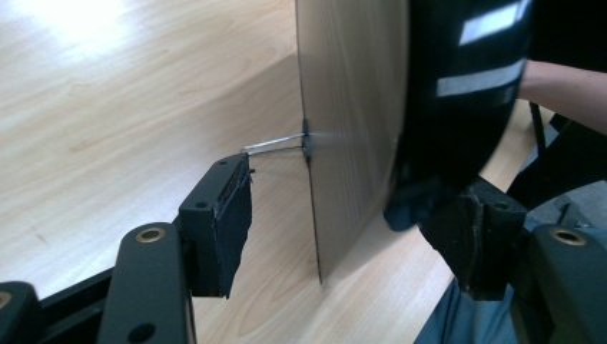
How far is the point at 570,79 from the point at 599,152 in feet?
0.51

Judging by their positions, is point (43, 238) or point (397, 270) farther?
point (397, 270)

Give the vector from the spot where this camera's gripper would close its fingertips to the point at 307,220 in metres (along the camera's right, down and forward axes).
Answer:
(-0.006, 0.048, 0.212)

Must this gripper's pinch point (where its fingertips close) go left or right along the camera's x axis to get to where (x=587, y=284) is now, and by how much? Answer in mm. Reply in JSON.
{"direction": "right", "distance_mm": 39}

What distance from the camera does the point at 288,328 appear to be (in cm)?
27.7

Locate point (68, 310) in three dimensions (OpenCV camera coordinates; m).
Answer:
(-0.046, 0.027, 0.061)

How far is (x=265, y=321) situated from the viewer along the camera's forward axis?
0.899 ft

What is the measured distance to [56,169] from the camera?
10.74 inches

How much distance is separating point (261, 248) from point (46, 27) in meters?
0.32

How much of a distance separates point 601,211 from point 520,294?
196.5cm

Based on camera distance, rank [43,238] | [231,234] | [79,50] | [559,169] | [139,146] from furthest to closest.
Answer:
[559,169]
[79,50]
[139,146]
[43,238]
[231,234]

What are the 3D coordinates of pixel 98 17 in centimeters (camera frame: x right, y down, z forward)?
(-23.1, -17.3, 34.6)

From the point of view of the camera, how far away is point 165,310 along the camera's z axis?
5.0cm

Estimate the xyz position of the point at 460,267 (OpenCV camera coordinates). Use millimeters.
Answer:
(41, 25, 81)

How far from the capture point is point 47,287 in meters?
0.24

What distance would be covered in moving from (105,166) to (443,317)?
1.233 feet

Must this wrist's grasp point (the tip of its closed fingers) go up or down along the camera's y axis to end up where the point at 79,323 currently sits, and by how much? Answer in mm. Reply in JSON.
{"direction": "down", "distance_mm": 26}

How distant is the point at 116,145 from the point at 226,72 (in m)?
0.15

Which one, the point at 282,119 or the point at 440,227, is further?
the point at 282,119

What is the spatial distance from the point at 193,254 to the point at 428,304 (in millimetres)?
321

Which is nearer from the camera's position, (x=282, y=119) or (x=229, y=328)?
(x=229, y=328)

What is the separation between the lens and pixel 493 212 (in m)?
0.07

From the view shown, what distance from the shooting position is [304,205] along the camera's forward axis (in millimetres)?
329

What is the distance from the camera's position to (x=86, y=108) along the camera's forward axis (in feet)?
0.99

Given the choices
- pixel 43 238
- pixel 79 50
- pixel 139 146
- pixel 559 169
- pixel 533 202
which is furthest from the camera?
pixel 533 202

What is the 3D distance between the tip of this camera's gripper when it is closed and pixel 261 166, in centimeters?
22.8

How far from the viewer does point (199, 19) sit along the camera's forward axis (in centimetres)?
38.8
